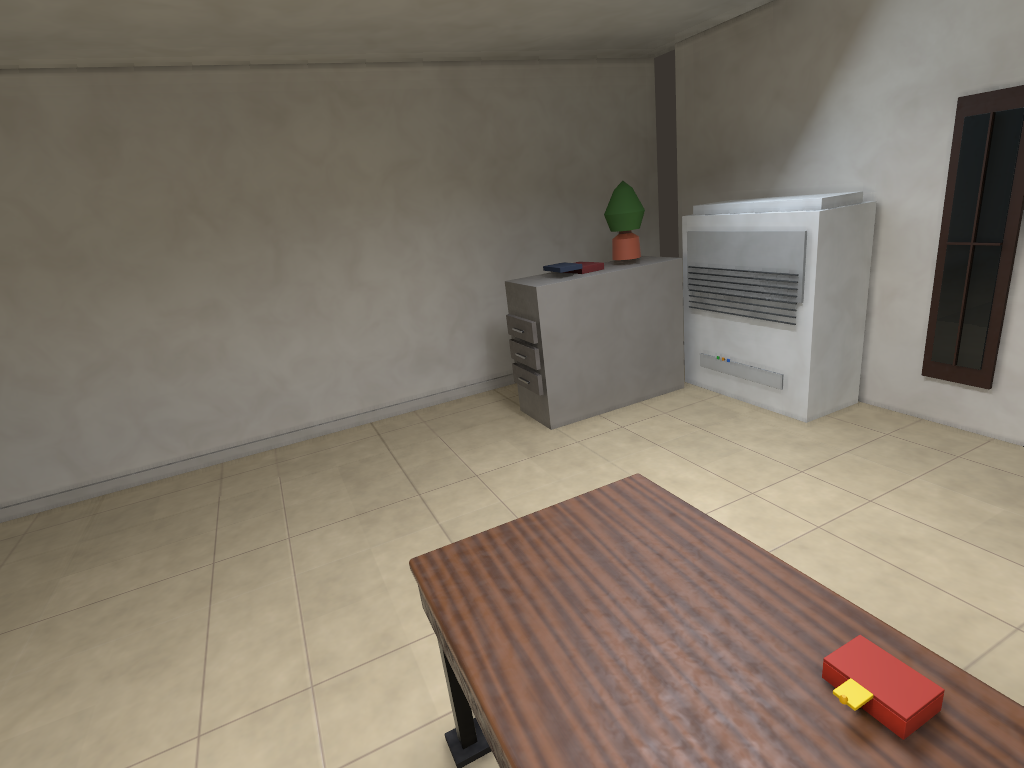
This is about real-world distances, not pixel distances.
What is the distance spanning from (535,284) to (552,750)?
11.941 feet

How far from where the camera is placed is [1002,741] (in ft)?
3.541

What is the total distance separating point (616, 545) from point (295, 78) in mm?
4565

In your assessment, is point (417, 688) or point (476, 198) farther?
point (476, 198)

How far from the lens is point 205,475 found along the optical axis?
4676mm

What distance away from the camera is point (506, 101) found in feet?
17.228

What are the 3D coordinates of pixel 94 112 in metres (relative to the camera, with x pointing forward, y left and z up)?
(3.963, 3.056, 1.988)

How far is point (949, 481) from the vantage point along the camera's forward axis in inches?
129.77

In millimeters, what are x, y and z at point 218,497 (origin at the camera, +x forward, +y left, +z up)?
(4254, 2306, -892)

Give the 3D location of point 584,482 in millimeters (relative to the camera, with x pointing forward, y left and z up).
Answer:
(3802, -509, -692)

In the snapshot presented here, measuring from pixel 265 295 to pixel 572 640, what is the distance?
4290mm

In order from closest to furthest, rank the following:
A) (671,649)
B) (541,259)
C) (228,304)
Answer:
(671,649)
(228,304)
(541,259)

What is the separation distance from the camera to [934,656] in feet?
4.189

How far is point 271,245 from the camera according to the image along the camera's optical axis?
4.673 meters

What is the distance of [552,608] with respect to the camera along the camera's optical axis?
5.159ft

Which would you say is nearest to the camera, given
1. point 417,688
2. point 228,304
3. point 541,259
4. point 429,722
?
point 429,722

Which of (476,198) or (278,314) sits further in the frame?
(476,198)

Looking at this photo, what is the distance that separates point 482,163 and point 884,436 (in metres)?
4.152

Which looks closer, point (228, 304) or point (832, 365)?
point (832, 365)

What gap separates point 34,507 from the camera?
14.295 feet

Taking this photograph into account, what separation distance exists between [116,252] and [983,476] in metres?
6.235

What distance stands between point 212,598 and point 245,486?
143.6 cm

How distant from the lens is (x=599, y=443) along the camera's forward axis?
435.4 centimetres
